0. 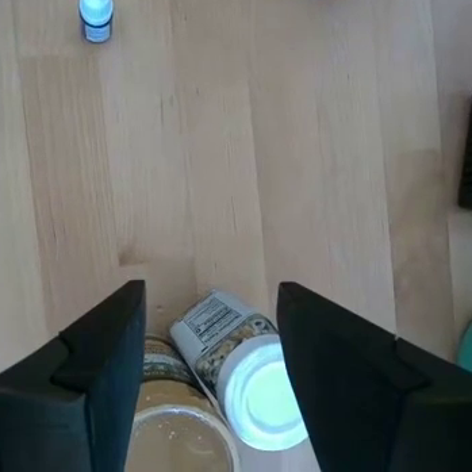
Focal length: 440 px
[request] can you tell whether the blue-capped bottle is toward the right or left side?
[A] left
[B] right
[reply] A
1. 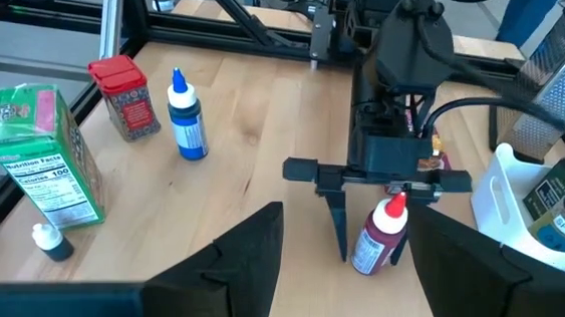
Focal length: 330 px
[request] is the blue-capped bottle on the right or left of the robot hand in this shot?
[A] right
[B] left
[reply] B
